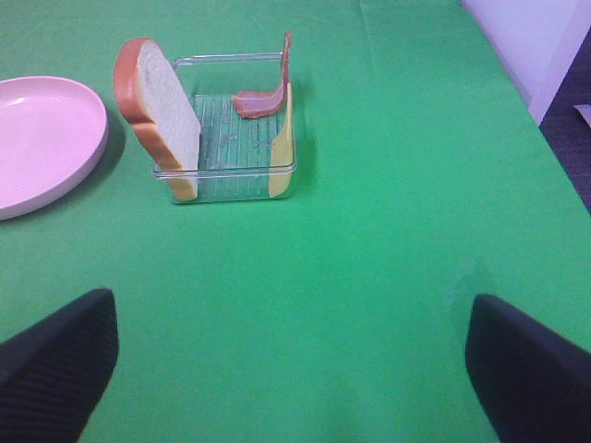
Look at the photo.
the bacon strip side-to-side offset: Left 4.2 centimetres
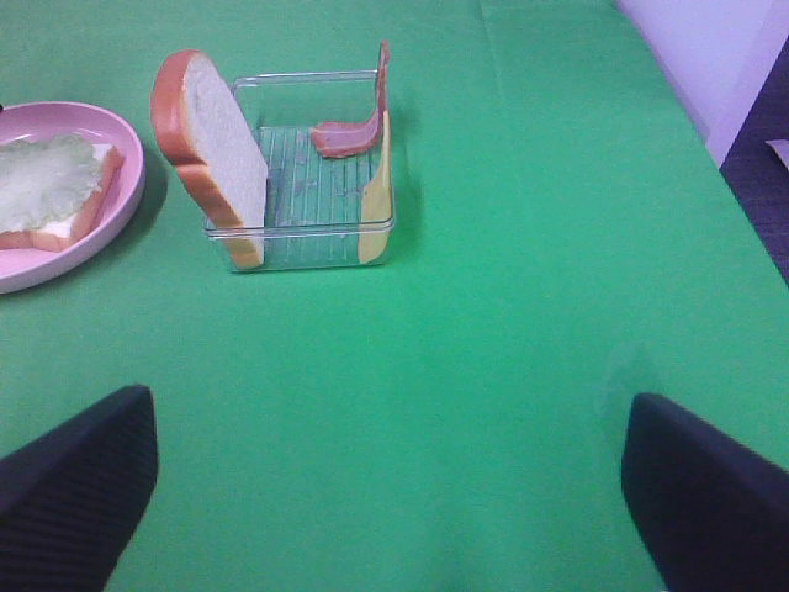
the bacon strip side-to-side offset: Left 4.2 centimetres
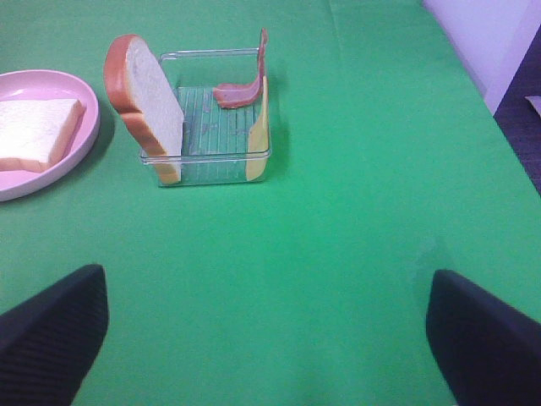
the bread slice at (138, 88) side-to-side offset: Left 11.5 centimetres
